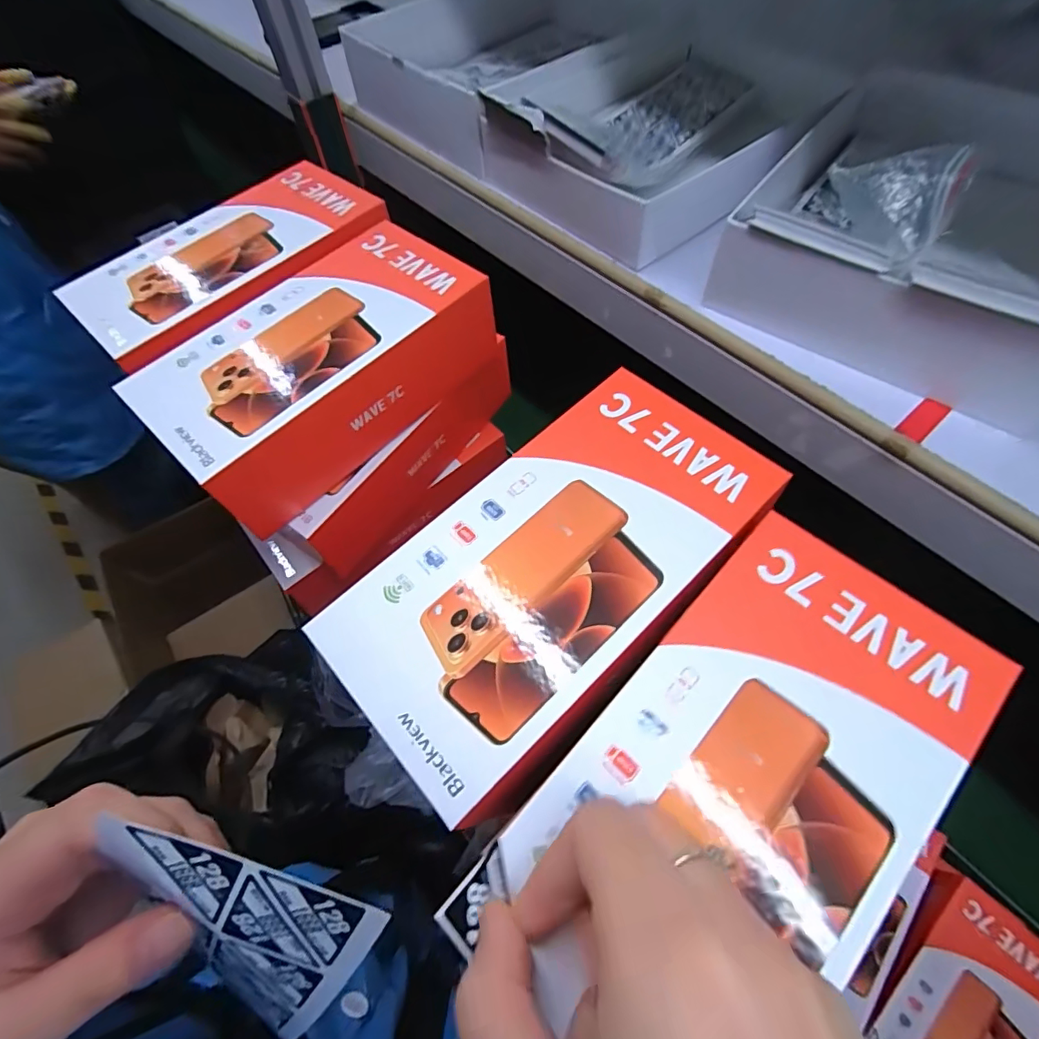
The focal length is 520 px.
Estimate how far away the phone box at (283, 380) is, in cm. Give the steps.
Edges: (184, 468), (458, 259)
True size ~ 19.5 cm
Size in the image = sqrt((458 - 184)**2 + (468 - 259)**2) = 345 px
Depth = focal length * true size / size in the image = 520 * 19.5 / 345 = 29.4 cm
